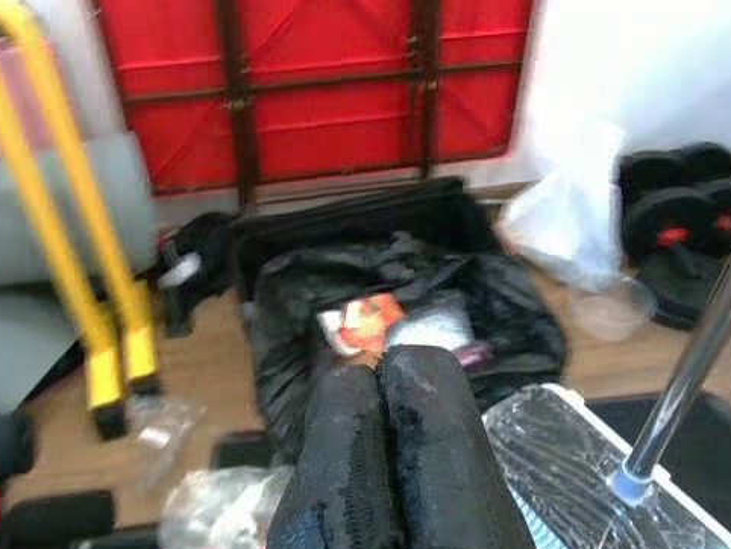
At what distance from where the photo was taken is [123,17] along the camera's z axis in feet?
3.62

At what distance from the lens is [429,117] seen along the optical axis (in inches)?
51.22

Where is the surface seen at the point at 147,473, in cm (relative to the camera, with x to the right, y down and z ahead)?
(-36.8, 34.0, 102.8)

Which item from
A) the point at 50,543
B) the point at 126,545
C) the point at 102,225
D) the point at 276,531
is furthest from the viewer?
the point at 102,225

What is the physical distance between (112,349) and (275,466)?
42.9 cm

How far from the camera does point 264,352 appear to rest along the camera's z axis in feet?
3.04

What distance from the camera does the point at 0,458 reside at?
535 mm

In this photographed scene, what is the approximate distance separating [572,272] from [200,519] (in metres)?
0.94

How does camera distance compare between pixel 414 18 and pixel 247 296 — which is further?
pixel 414 18

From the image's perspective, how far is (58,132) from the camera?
3.117 ft

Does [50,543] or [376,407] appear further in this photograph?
[50,543]

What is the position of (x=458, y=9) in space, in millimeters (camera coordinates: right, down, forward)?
(191, -535, 1235)

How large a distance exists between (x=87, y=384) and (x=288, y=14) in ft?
2.72

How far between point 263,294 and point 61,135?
0.41 metres

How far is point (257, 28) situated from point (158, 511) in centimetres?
89.0

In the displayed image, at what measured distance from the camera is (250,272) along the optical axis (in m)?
1.06

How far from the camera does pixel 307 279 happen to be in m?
1.11

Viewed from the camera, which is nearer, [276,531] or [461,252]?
[276,531]

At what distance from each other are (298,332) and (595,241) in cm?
74.0

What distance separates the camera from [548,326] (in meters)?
1.01

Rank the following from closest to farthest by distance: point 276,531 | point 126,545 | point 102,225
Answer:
1. point 276,531
2. point 126,545
3. point 102,225

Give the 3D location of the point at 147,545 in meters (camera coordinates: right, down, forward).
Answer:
(-0.329, 0.412, 0.917)

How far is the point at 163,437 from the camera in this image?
1.06m
